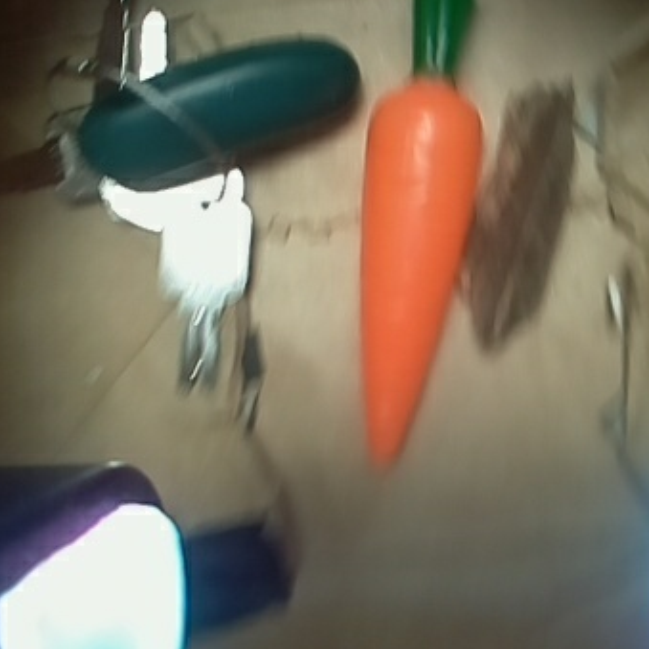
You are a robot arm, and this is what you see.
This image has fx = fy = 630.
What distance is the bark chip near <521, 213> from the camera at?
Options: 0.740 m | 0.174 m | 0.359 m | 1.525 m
0.174 m
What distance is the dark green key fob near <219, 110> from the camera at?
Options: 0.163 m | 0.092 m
0.163 m
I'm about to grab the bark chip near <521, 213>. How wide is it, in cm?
2.4 cm.
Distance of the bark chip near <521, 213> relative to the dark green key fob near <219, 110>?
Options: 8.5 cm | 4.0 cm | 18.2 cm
8.5 cm
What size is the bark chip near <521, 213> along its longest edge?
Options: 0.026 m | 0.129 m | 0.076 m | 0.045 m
0.076 m
